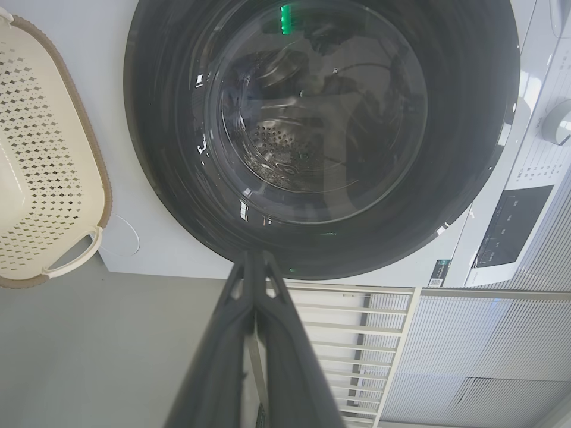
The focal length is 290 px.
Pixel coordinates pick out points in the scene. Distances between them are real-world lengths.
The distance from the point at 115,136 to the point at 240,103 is 19.0 centimeters.
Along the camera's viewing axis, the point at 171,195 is 40.3 centimeters out.
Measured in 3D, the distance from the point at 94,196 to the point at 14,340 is 24.3 centimeters.
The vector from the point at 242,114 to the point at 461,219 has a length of 35.2 centimeters.
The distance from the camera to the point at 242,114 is 40.5 centimeters.
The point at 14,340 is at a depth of 39.1 centimeters.
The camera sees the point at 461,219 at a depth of 44.5 centimeters.
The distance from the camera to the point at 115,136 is 40.2 centimeters.
